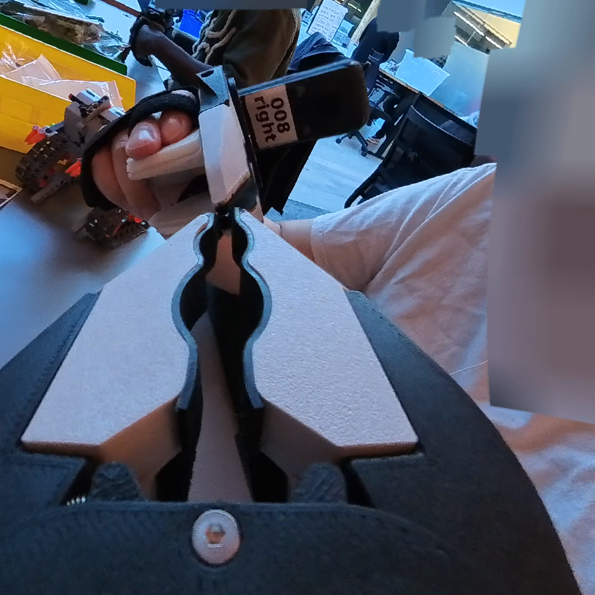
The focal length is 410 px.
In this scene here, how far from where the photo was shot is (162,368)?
7.6 centimetres

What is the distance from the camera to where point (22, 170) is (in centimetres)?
44.0

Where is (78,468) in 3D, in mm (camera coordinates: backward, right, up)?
(-60, -33, -25)

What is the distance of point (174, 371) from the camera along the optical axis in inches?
2.98

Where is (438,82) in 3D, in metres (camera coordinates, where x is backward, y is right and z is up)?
(-4.848, 1.603, 2.532)

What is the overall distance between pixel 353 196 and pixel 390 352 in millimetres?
2311

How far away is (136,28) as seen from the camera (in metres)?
1.01

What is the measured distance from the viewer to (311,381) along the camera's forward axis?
78mm

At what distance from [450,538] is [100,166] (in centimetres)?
23.7

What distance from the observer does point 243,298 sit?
0.11 m

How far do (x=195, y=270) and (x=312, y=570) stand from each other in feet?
0.22

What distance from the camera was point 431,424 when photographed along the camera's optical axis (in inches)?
2.92

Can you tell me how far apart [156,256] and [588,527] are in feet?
1.11

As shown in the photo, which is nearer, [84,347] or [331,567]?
[331,567]

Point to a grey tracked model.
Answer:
(68, 155)

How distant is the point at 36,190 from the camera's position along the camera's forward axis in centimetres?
46.0

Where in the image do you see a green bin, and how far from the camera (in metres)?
[57,18], 0.626 metres
